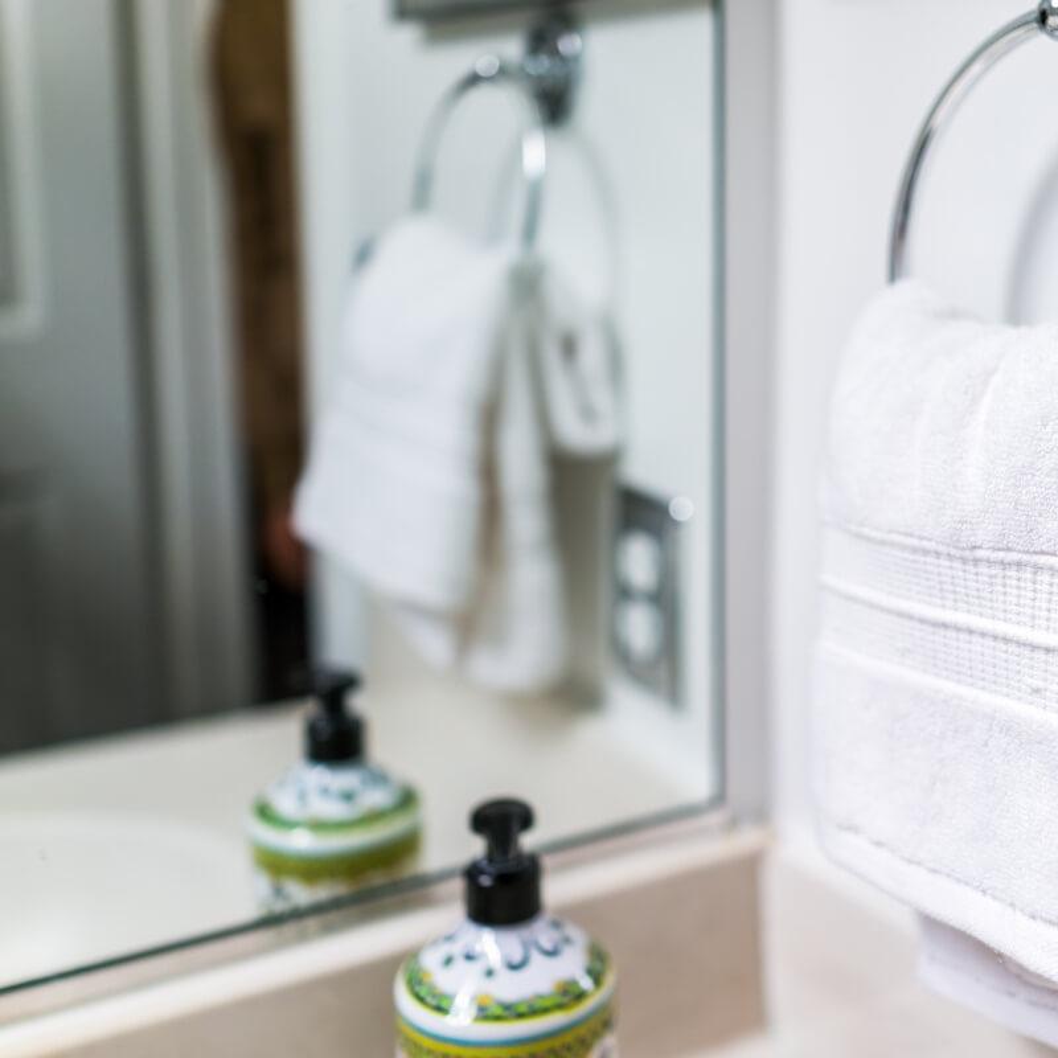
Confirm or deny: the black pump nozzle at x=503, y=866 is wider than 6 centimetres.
Nope.
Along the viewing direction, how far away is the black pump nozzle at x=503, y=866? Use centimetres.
It's about 79.8 centimetres away.
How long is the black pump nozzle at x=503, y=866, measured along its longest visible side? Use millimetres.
Around 46 millimetres, longest side.
